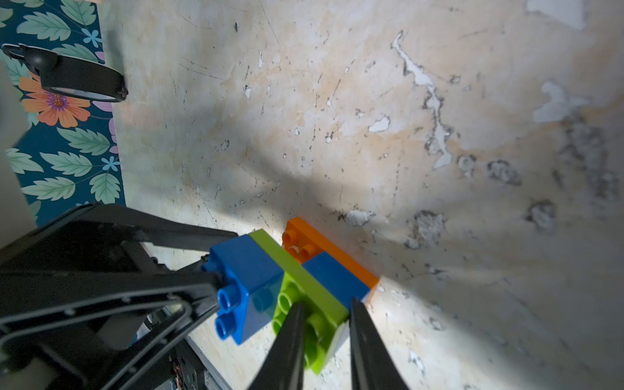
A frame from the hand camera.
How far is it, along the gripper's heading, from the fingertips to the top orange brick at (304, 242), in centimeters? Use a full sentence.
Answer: Counting only the direction the gripper points, the top orange brick at (304, 242) is ahead of the jaw tips by 3.7 centimeters.
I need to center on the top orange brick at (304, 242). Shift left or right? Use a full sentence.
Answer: Compared with the jaws, the top orange brick at (304, 242) is off to the left.
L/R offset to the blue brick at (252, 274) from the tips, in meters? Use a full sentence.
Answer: Taken left-right from the claw, the blue brick at (252, 274) is located 0.030 meters left.
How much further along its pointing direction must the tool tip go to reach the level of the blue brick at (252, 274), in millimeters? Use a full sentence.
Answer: To be level with the blue brick at (252, 274), the gripper must still advance 7 millimeters.
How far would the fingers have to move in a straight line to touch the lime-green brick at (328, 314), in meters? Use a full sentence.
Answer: The Euclidean distance from the gripper fingertips to the lime-green brick at (328, 314) is 0.013 meters.
